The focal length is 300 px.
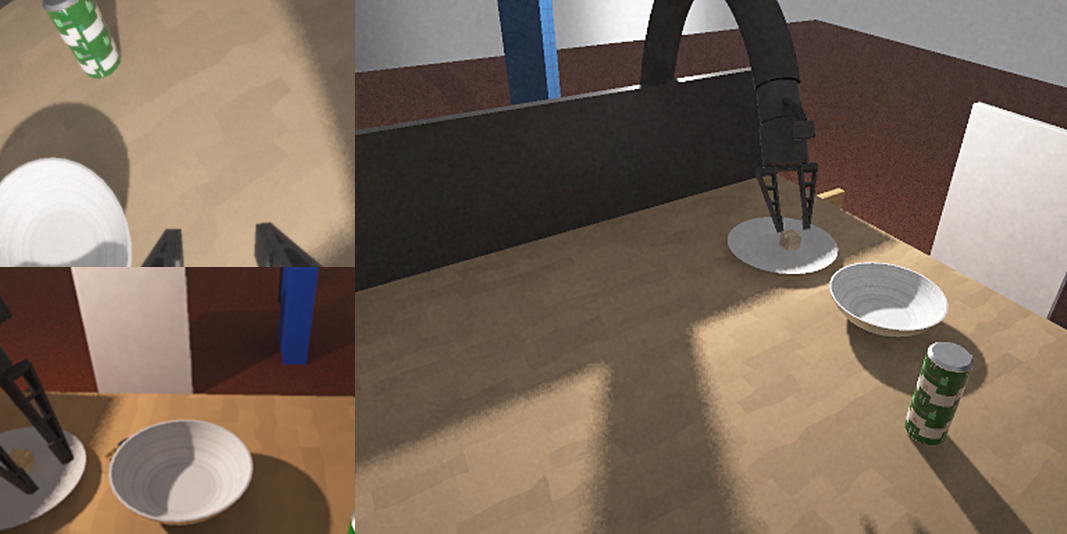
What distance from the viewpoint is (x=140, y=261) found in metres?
0.283

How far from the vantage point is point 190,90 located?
35.5cm

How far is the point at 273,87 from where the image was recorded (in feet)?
1.118

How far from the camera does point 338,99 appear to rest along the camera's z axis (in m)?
0.321

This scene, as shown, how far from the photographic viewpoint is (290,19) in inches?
15.03

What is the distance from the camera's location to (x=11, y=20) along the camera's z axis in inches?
18.99

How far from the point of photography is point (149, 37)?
15.79 inches

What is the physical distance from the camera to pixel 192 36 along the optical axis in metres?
0.391

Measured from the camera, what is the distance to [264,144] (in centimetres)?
31.4
